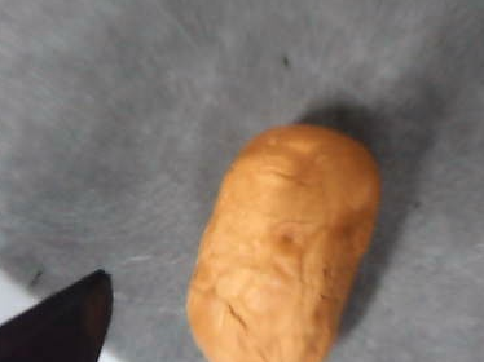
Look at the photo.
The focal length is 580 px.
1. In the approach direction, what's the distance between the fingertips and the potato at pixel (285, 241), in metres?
About 0.047 metres.
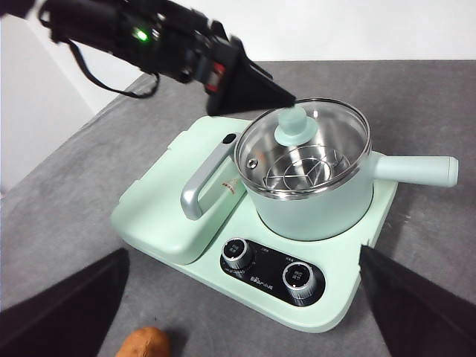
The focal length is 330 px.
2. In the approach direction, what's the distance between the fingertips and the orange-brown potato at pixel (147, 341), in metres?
About 0.189 metres.
